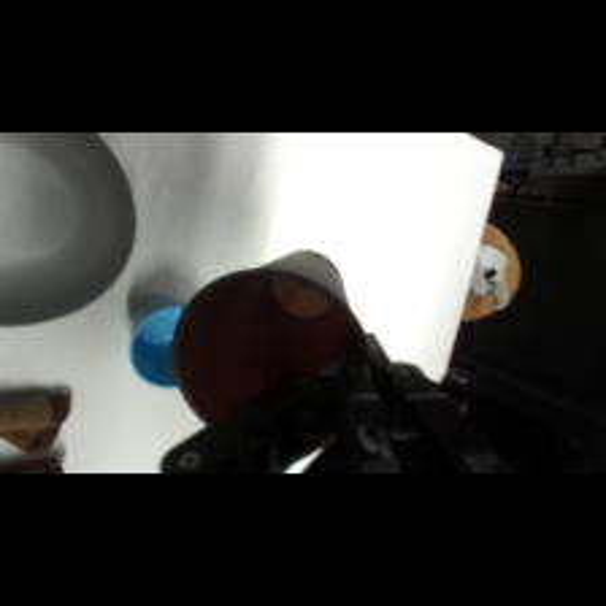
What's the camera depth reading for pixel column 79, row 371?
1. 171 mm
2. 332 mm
2. 332 mm
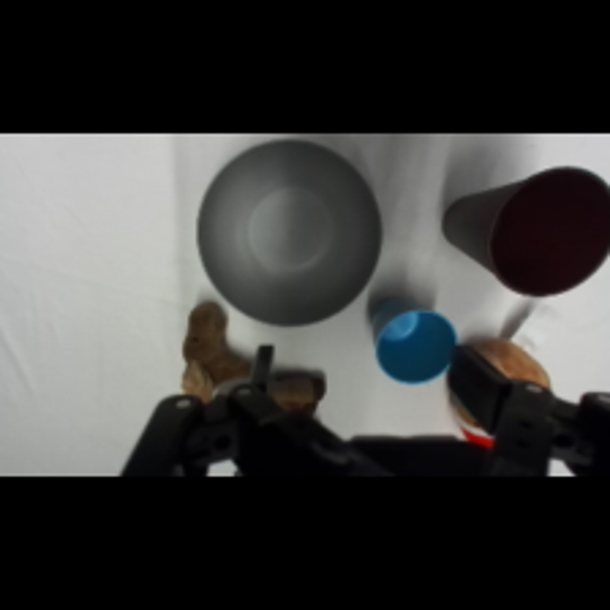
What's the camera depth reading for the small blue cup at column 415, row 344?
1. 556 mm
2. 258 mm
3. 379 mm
3. 379 mm
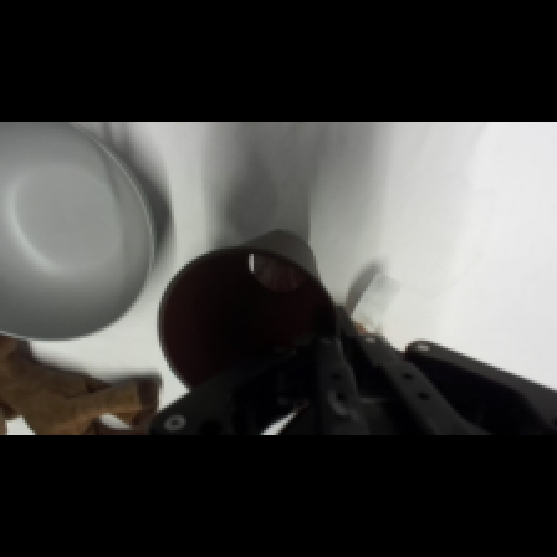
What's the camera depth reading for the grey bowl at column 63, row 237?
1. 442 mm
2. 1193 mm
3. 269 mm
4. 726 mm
3. 269 mm
